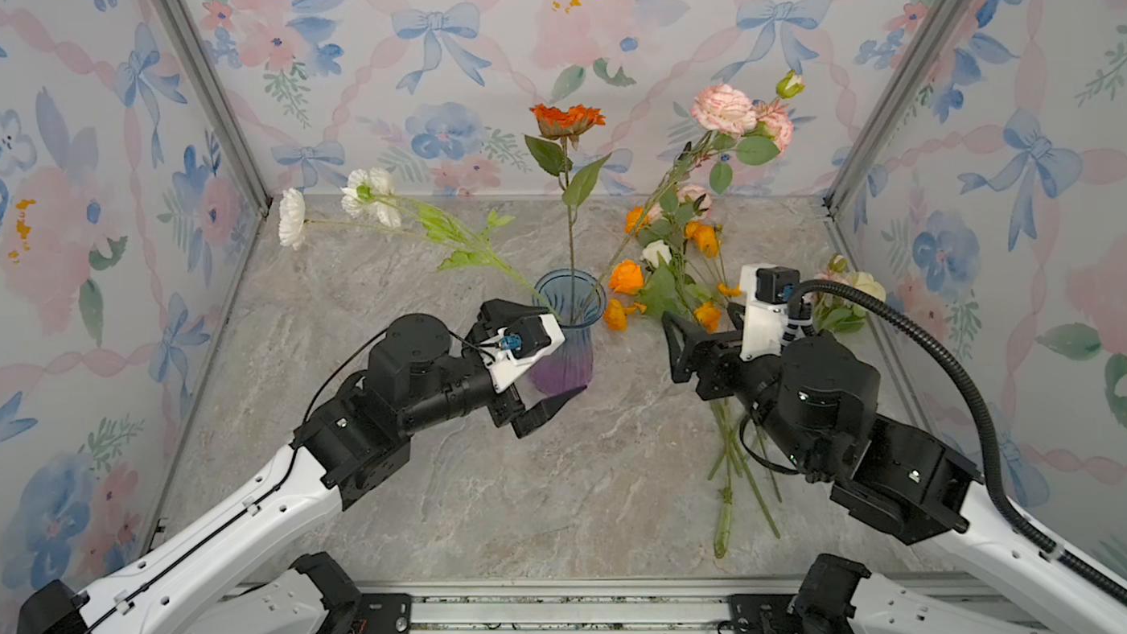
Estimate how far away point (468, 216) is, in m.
1.21
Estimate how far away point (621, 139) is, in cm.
116.0
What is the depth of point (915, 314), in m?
1.04
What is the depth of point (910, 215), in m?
1.05
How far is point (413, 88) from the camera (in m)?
1.07
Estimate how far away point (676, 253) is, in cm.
111.3
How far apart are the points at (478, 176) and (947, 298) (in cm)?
84.6
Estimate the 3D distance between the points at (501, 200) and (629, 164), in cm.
27.0
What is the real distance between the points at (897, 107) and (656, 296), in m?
0.54
